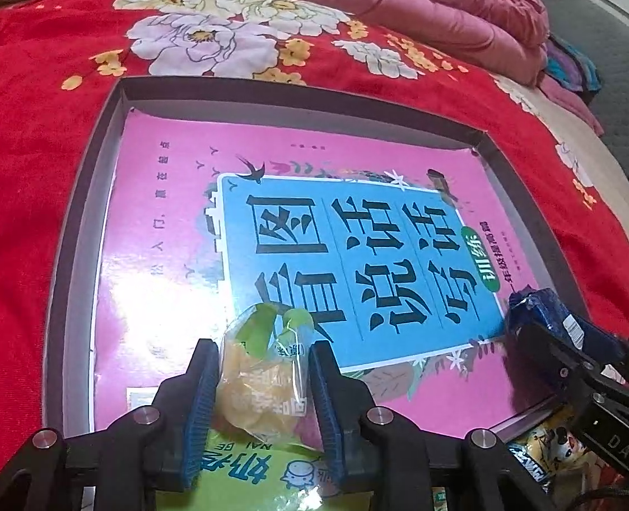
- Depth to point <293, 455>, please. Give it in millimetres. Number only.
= 91
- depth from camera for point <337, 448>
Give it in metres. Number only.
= 0.070
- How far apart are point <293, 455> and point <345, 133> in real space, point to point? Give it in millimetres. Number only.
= 214
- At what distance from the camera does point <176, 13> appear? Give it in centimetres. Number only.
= 27.5
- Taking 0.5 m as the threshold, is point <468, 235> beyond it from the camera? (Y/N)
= N
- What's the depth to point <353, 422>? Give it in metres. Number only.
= 0.078
